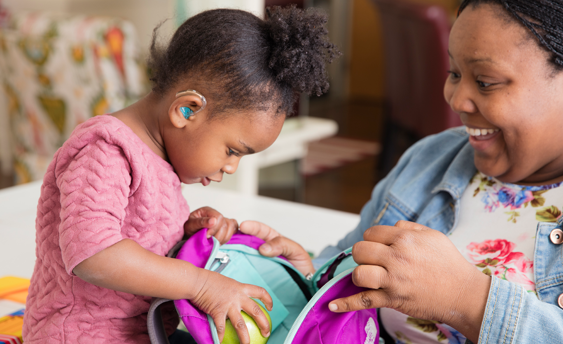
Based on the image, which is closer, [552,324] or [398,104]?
[552,324]

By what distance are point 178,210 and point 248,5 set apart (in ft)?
5.78

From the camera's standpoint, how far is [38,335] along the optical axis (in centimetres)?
76

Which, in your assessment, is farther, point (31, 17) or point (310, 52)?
point (31, 17)

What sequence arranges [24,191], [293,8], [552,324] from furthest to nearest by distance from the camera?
[24,191] > [293,8] > [552,324]

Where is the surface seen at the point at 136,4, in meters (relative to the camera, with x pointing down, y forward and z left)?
(-1.16, 3.51, 1.00)

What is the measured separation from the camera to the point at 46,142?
2.62 metres

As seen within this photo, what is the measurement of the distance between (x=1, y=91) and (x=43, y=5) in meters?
0.81

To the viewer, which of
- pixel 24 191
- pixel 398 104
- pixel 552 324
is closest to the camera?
pixel 552 324

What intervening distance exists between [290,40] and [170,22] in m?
1.97

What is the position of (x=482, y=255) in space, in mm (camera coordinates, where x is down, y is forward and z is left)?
(138, 843, -331)

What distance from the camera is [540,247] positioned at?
0.80 meters

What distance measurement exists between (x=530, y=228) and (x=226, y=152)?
51cm

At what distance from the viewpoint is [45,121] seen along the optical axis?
2.57 metres

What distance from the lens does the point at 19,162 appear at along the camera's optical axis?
2777mm

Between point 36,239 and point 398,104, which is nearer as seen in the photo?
point 36,239

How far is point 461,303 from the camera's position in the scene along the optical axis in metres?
0.71

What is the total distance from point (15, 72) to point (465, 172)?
2415 mm

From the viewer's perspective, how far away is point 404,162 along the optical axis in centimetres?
109

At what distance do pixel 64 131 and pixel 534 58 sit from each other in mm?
2277

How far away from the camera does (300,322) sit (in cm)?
70

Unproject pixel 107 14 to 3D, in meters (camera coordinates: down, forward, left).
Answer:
(-1.17, 3.75, 1.29)

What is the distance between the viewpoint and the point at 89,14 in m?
3.88
